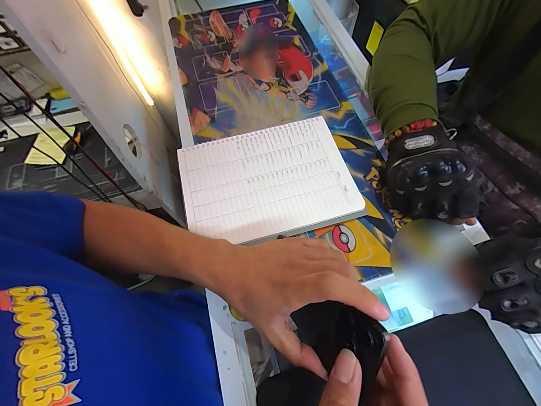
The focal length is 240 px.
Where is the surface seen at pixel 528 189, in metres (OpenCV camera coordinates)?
(0.394, -0.021, 0.370)

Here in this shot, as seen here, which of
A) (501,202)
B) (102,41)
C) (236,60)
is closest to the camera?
(501,202)

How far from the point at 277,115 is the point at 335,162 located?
144 millimetres

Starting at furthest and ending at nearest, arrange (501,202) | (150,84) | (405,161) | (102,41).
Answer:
(150,84) > (102,41) > (501,202) > (405,161)

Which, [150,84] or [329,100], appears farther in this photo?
[150,84]

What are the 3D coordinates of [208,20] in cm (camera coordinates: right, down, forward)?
(-14.0, -41.3, 54.8)

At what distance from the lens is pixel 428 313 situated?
0.309m

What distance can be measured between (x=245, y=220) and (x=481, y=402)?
1.150 feet

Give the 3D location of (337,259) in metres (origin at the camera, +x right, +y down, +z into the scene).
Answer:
(0.061, 0.051, 0.220)

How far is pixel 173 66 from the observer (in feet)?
1.642

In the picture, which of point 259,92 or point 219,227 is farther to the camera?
point 259,92

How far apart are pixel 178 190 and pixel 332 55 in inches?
28.72

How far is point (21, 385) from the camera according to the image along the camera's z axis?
138 millimetres

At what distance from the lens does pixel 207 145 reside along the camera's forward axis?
40.6cm

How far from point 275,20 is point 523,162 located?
1.816 ft

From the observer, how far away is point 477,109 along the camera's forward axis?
1.301 feet

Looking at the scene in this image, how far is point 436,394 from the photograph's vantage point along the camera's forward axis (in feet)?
0.913

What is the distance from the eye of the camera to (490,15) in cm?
38.1

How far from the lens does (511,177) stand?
0.383 meters

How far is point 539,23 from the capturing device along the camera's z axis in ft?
1.115

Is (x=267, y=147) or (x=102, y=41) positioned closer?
(x=267, y=147)

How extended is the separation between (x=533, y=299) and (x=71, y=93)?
29.94 inches

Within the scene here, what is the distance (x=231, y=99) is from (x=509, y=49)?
1.482ft
